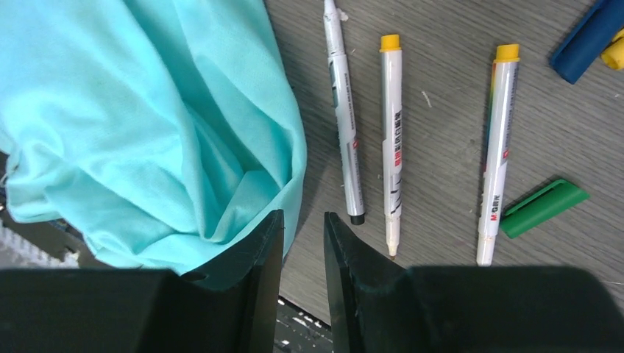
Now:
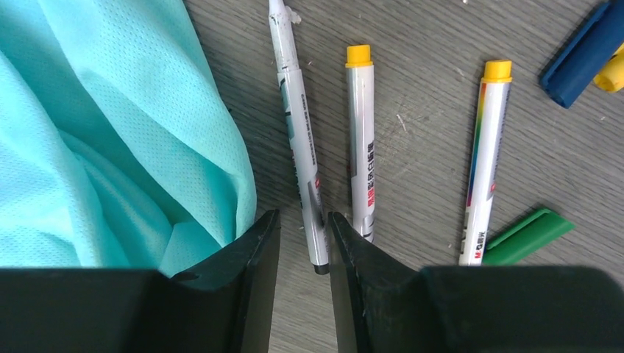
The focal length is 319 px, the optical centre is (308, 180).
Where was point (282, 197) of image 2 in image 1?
[327, 158]
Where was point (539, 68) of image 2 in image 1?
[549, 51]
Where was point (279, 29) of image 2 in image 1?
[331, 25]
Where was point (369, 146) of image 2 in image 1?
[396, 115]
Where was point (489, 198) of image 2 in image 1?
[503, 164]
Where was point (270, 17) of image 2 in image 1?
[324, 16]
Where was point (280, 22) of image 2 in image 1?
[331, 19]
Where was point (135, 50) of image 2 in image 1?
[232, 39]
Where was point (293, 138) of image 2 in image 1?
[337, 107]
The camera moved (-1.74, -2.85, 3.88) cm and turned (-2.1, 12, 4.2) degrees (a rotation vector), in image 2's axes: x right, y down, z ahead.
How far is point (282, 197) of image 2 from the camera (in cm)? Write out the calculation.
Match in image 1: (327, 158)
Lens distortion: small
Corrected for the turn = (327, 158) rotated by (2.1, -12, -4.2) degrees = (258, 147)
Disparity in y = 147 - 197 = -50 px
Pixels from centre = 147 - 180 = -33 px
Depth = (focal length * move down - pixels from centre * move ahead) / disparity = (319 * (-2.85) - (-33) * 3.88) / (-50) = (-909.15 - (-128.04)) / (-50) = -781.11 / (-50) = 15.6 cm
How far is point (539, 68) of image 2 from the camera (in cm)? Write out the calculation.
Match in image 1: (549, 51)
Lens distortion: small
Corrected for the turn = (549, 51) rotated by (2.1, -12, -4.2) degrees = (451, 40)
Disparity in x = 451 - 539 = -88 px
Pixels from centre = 451 - 308 = 143 px
Depth = (focal length * move right - pixels from centre * move ahead) / disparity = (319 * (-1.74) - 143 * 3.88) / (-88) = (-555.06 - 554.84) / (-88) = -1109.9 / (-88) = 12.6 cm
